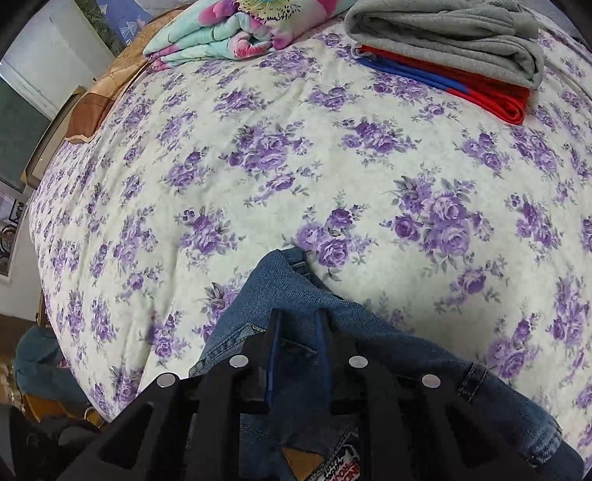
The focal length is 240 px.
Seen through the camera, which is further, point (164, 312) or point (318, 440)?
point (164, 312)

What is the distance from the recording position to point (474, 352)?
11.2 centimetres

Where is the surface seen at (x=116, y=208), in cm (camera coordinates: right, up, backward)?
(-23.0, 4.6, -24.2)

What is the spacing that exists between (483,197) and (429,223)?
0.184 feet

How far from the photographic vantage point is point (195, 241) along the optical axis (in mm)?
196

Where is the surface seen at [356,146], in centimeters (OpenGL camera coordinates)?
(5.0, 8.0, -18.8)

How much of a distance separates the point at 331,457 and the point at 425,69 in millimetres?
340

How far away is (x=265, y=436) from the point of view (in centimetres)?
9.4

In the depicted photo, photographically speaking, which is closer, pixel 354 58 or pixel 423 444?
pixel 423 444

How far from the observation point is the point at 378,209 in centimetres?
16.4

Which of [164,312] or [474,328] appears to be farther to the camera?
[164,312]

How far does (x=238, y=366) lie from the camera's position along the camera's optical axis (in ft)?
0.235

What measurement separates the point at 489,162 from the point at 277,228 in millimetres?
193

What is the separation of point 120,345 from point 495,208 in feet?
1.158

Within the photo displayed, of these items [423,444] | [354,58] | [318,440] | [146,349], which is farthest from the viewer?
[354,58]

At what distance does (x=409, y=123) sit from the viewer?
0.183 m

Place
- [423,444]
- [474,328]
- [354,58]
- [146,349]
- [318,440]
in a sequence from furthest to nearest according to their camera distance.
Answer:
[354,58]
[146,349]
[474,328]
[318,440]
[423,444]

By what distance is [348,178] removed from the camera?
17.9 cm

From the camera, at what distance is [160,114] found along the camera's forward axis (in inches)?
11.43

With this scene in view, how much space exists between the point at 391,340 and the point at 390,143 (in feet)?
0.511

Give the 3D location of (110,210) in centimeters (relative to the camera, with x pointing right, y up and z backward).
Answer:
(-24.6, 4.5, -24.6)

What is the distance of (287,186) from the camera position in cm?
19.0

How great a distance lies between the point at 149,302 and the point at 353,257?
179mm
